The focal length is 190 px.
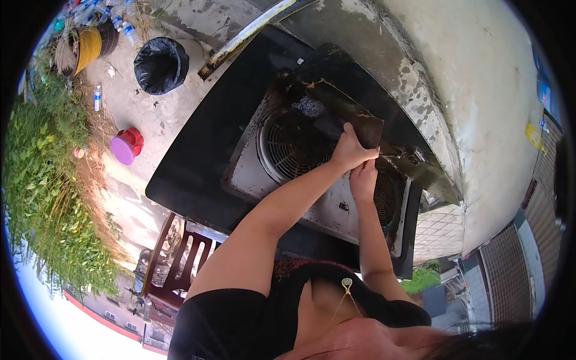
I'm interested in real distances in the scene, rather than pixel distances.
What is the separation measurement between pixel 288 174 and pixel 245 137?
0.132 m

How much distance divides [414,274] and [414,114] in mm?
3920

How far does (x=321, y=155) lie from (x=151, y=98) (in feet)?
3.553

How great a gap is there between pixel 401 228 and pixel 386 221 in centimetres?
10.8

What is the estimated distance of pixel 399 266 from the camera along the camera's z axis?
0.541 m

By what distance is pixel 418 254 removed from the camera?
6.494ft

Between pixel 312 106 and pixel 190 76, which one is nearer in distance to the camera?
pixel 312 106

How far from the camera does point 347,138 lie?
1.208ft

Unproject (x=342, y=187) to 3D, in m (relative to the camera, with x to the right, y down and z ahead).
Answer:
(0.163, 0.011, 0.510)

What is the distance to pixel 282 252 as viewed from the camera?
0.333m

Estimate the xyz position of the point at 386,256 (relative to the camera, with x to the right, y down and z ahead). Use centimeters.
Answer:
(23.6, 17.0, 35.9)

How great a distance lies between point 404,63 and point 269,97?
2.016 feet

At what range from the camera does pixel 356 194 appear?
38.4 centimetres

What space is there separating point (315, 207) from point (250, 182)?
17.7cm

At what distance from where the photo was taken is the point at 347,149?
36.1 centimetres

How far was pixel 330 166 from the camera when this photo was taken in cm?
35.4

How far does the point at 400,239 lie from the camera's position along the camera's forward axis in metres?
0.591

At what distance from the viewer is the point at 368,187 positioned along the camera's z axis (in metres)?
0.374

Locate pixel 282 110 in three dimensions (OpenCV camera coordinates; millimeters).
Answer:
(-7, -189, 458)
